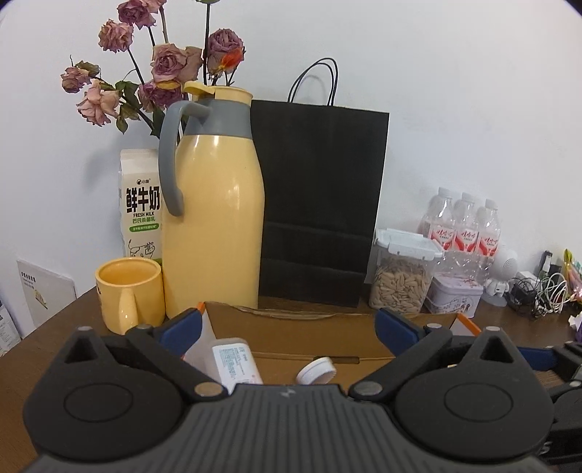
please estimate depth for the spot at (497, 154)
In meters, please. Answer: 0.459 m.
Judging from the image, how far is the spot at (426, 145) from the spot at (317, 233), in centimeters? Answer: 30.3 cm.
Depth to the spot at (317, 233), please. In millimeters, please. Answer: 436 mm.
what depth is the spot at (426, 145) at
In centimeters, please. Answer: 48.0 cm.
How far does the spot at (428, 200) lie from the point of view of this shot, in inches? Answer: 20.1 in.
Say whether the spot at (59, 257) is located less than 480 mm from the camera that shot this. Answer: No.
